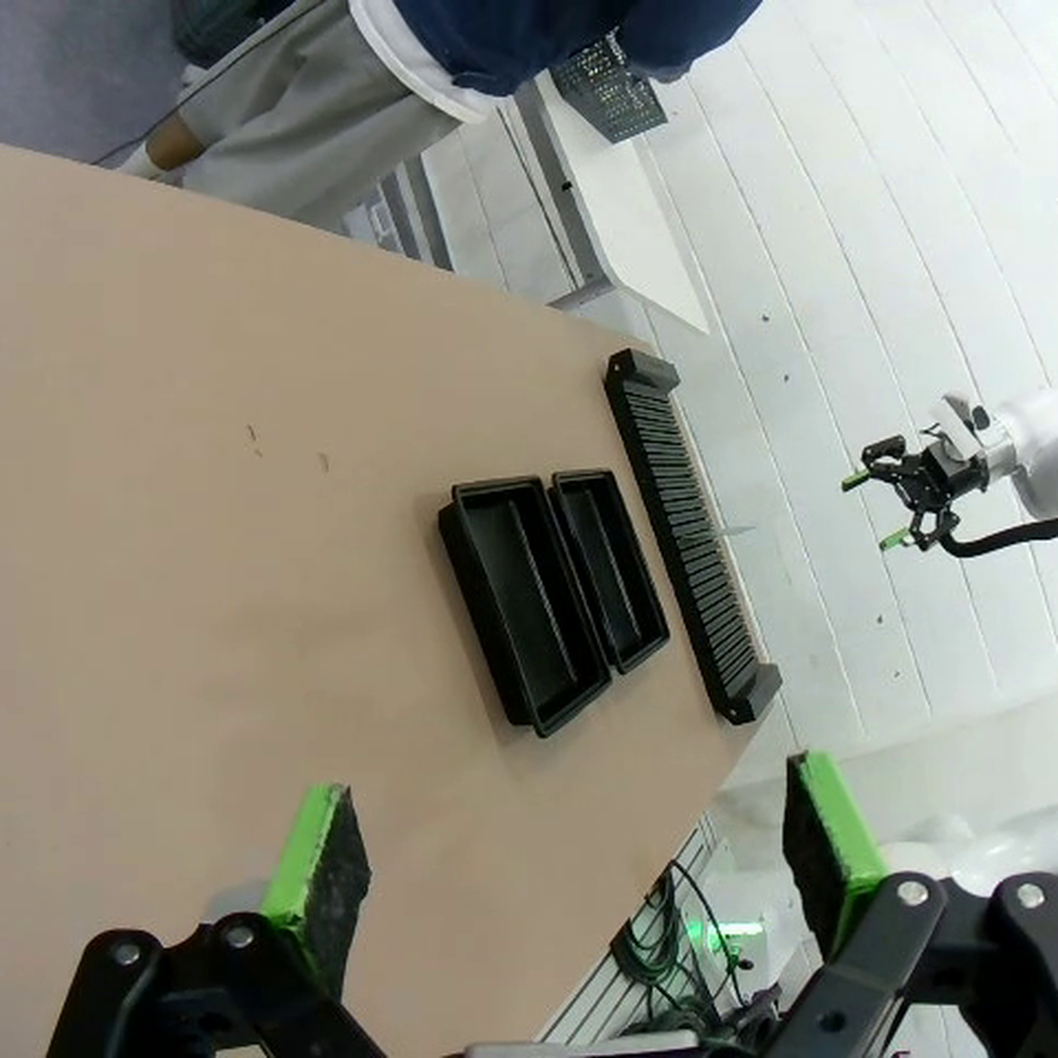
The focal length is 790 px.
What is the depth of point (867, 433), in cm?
197.6
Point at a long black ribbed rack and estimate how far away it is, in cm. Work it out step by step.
Position in the image: (741, 682)
Opposite edges: (631, 351), (754, 717)
Size in pixels = √((754 - 631)² + (717 - 351)²) = 386 px
True size ≈ 47.9 cm
Depth = focal length · true size / size in pixels = 790 · 47.9 / 386 = 98.0 cm
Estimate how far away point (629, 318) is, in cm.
221.1
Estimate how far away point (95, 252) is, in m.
0.35
